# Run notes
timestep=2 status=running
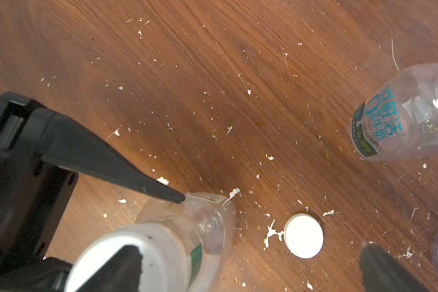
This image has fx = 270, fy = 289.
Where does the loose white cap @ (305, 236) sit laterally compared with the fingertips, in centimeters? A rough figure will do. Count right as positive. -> 7
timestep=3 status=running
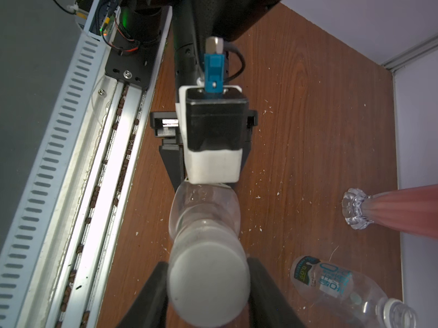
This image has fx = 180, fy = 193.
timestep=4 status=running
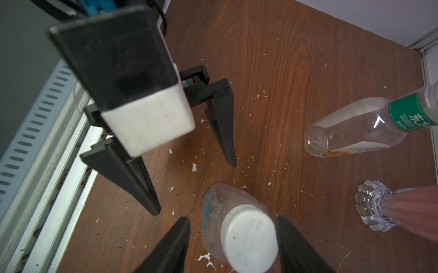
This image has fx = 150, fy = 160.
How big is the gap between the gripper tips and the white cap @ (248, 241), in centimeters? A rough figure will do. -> 3
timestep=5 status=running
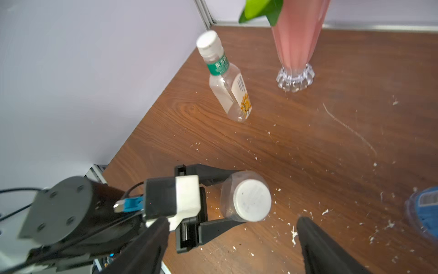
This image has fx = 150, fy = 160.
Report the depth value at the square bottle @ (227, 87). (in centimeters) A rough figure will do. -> 32
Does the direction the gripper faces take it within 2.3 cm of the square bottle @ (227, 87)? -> No.
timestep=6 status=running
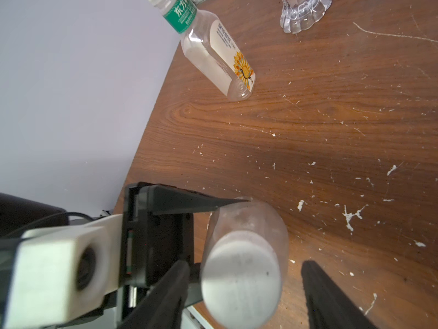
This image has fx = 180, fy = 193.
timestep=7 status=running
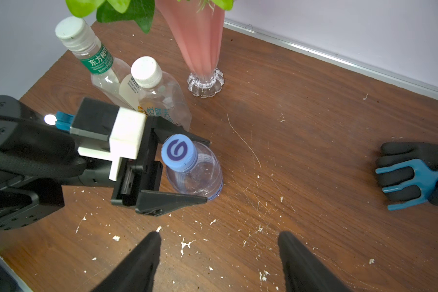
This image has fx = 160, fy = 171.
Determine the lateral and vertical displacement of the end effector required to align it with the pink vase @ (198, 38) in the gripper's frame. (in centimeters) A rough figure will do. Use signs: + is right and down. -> [-3, -12]
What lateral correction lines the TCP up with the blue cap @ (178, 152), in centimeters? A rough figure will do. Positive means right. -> -4
